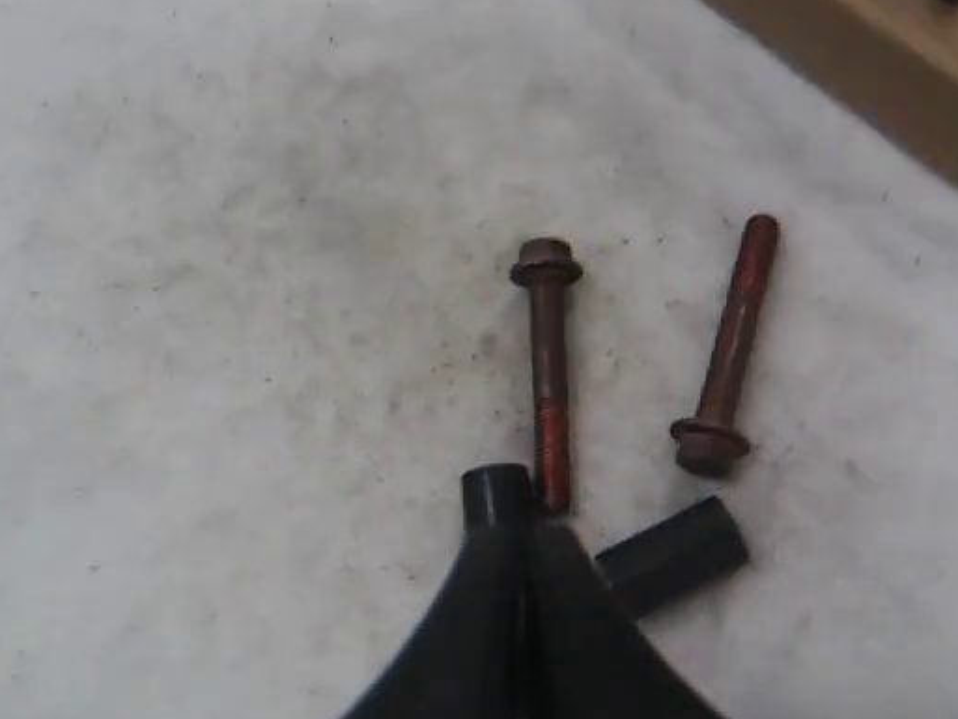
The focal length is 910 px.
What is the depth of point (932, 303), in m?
0.24
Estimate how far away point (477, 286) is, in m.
0.26
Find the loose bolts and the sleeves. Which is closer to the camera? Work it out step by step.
Loose bolts: pixel (548, 372), depth ≈ 23.9 cm
Sleeves: pixel (673, 557), depth ≈ 21.4 cm
Comparison: 21.4 < 23.9
Closer to the camera: sleeves
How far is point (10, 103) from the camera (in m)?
0.31
